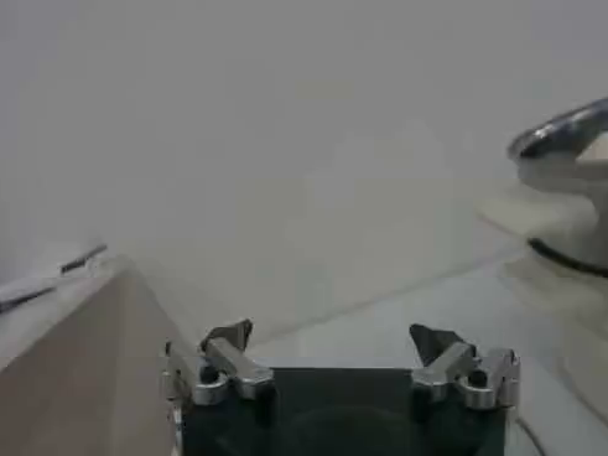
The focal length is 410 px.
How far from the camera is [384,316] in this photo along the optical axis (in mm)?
597

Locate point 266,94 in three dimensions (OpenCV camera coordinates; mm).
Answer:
(-51, -185, 568)

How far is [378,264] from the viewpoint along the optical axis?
0.634m

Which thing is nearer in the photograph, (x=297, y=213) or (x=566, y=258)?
(x=566, y=258)

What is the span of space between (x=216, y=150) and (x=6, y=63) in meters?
0.296

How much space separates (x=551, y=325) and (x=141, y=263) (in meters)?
0.550

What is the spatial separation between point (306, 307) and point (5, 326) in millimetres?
385

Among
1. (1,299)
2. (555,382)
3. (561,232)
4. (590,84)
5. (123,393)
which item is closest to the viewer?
(561,232)

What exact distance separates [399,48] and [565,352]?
42.4 cm

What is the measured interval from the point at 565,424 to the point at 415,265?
0.327m

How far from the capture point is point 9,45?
0.546 metres

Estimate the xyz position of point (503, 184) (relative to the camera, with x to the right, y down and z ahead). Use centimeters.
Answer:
(30.2, -6.7, 61.1)

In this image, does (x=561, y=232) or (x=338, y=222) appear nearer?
(x=561, y=232)

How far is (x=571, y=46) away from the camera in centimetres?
56.9

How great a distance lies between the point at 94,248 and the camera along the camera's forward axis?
1.990 ft

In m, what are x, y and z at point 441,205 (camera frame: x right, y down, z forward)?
(0.208, -0.035, 0.615)

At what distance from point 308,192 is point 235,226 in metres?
0.120

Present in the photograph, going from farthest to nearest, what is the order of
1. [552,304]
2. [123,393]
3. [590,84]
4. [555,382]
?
[123,393] → [590,84] → [555,382] → [552,304]

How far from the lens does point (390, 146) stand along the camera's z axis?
59.1 cm

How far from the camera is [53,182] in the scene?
58.7 centimetres

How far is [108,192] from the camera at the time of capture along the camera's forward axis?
592 millimetres

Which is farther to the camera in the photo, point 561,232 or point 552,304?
point 552,304

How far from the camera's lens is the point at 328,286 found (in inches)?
25.18
